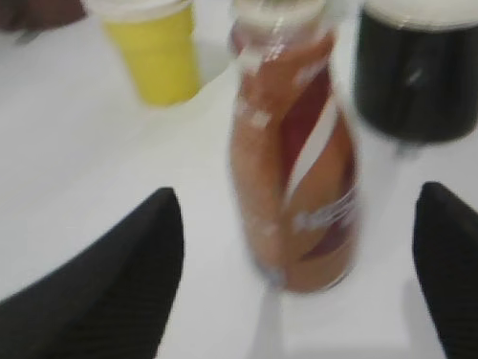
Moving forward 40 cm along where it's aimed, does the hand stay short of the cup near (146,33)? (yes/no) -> no
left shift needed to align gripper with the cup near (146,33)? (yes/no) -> yes
